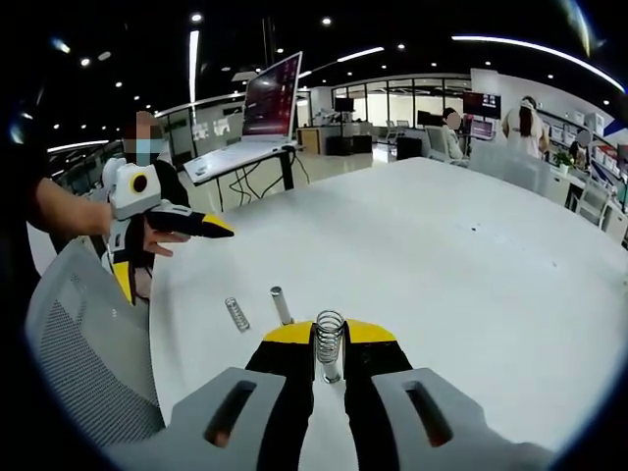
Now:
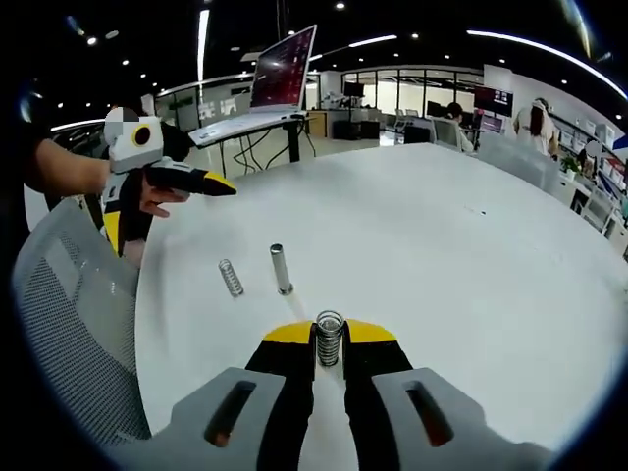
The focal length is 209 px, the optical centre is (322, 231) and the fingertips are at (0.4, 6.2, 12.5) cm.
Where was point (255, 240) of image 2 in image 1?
[256, 277]
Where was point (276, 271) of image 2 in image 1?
[277, 309]
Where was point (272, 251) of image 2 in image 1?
[272, 294]
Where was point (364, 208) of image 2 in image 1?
[358, 237]
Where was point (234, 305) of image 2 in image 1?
[242, 339]
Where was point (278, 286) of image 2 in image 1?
[280, 320]
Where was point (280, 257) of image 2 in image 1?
[280, 298]
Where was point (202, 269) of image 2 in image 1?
[210, 306]
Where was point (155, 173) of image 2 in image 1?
[155, 217]
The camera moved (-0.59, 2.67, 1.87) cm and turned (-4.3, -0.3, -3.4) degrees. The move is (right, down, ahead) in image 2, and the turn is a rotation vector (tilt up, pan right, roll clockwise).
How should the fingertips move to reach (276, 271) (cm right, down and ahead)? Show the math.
Same point in image 1: (277, 309)
Lens distortion: too large to triangulate
Estimated depth ≈ 19.0 cm
Right of the camera = (x - centre x) × depth / focal length = (276 - 322) × 19.0 / 209 = -4.2 cm
Down from the camera = (y - centre y) × depth / focal length = (271 - 231) × 19.0 / 209 = 3.6 cm
From the fingertips = (right, down, depth) - fingertips = (-4.2, 3.6, 19.0) - (0.4, 6.2, 12.5) = (-4.6, -2.6, 6.5) cm
If I closed now, would that point be between the fingertips? no
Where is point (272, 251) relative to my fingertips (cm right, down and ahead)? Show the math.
Same point in image 1: (272, 294)
Lens distortion: too large to triangulate
Estimated depth ≈ 17.5 cm
Right of the camera = (x - centre x) × depth / focal length = (272 - 322) × 17.5 / 209 = -4.2 cm
Down from the camera = (y - centre y) × depth / focal length = (251 - 231) × 17.5 / 209 = 1.7 cm
From the fingertips = (right, down, depth) - fingertips = (-4.2, 1.7, 17.5) - (0.4, 6.2, 12.5) = (-4.6, -4.5, 5.0) cm
If I closed now, would that point be between the fingertips? no
